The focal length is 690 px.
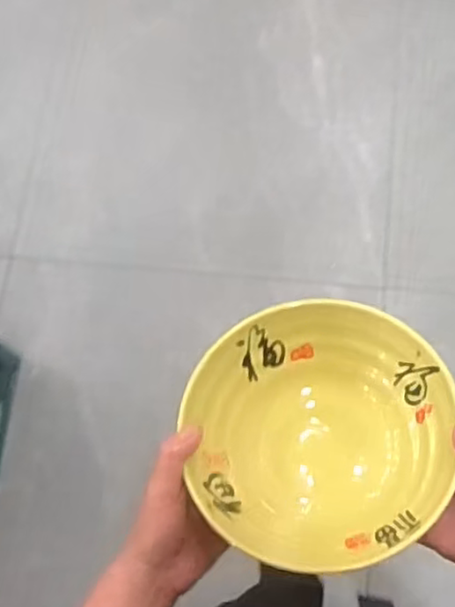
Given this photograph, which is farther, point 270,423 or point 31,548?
point 31,548

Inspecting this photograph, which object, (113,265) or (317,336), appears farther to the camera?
(113,265)

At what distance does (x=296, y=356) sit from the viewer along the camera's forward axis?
21.49 inches

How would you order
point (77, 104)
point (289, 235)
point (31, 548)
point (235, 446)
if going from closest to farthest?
1. point (235, 446)
2. point (31, 548)
3. point (289, 235)
4. point (77, 104)

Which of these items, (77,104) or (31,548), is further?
(77,104)

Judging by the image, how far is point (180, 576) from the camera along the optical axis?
48.2 cm

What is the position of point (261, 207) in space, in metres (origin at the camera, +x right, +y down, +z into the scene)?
(0.078, -0.204, 1.496)

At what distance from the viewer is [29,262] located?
4.961 feet

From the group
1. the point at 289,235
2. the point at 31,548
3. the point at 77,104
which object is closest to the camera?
the point at 31,548

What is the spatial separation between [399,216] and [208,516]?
44.90 inches

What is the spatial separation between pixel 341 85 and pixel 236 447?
125.4 centimetres

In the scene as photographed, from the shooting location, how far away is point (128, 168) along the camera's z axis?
1.56 metres

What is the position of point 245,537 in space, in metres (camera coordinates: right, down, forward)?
(0.013, 0.164, 0.471)

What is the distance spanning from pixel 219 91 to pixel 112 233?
0.42 m

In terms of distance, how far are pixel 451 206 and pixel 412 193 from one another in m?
0.09

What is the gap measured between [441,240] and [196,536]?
3.640 ft

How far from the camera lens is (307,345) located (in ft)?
1.78

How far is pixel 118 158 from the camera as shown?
1573 mm

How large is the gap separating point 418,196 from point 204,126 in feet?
1.64

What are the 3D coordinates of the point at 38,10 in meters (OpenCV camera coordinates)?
(-0.433, -0.682, 1.742)

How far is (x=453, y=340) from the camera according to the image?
137.3 cm

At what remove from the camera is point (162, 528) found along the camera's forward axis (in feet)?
1.52

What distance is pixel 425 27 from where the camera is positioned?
1.63m
